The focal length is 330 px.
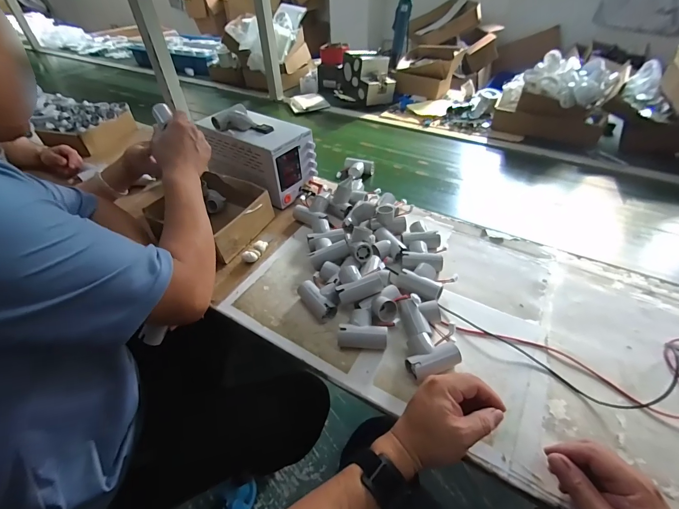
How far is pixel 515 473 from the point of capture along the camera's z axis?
387mm

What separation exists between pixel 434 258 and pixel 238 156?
48.8 cm

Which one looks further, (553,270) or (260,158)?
(260,158)

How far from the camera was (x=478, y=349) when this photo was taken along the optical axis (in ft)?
1.656

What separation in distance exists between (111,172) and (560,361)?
0.933 meters

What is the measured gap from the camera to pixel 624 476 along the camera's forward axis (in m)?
0.310

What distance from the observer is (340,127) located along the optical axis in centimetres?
119.0

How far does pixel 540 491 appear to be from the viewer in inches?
14.77

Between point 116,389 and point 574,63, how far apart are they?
1.429m

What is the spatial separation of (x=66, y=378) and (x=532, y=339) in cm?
65.4

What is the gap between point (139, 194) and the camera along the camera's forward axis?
855 mm

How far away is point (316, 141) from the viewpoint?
1043mm

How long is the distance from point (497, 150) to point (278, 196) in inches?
27.80

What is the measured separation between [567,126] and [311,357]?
1034 millimetres

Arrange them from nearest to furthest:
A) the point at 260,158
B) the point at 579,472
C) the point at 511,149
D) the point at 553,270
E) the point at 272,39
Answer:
the point at 579,472 < the point at 553,270 < the point at 260,158 < the point at 511,149 < the point at 272,39

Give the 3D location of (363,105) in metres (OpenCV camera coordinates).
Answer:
(0.093, -0.568, 1.260)

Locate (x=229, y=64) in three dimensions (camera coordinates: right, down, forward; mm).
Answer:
(-479, -828, 1442)

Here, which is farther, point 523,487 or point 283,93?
point 283,93

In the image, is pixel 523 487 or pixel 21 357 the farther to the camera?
pixel 523 487

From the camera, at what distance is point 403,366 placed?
0.487 metres

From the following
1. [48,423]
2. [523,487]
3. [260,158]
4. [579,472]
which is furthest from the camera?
[260,158]

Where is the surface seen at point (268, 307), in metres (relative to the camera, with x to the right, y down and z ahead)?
(-0.124, 0.093, 0.576)

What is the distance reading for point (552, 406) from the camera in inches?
17.18
